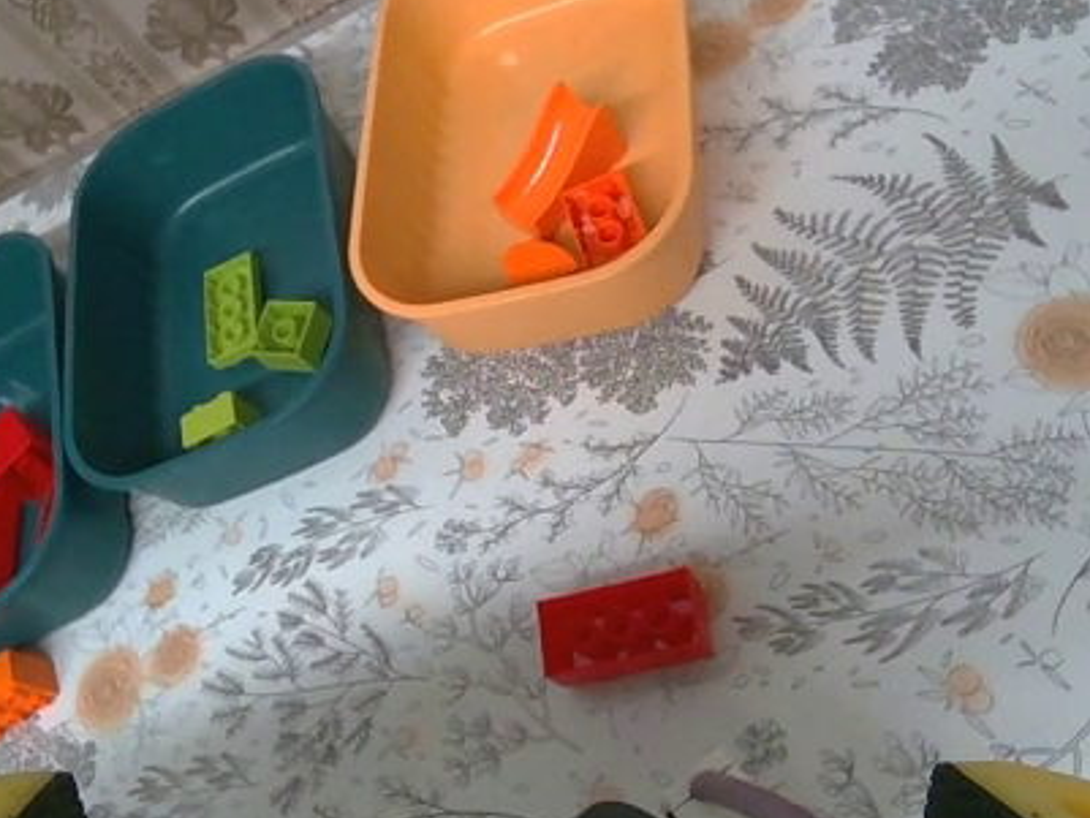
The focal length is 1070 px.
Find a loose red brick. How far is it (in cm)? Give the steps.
Location: (626, 623)
Edges: (543, 647), (710, 609)
Apparent span = sqrt((710 - 543)^2 + (647 - 609)^2) = 171 px
Real span: about 6.7 cm
Distance = focal length * real span / apparent span = 1070 * 6.7 / 171 = 41.9 cm
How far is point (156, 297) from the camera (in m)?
0.628
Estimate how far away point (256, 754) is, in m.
0.480
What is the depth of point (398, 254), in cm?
52.4
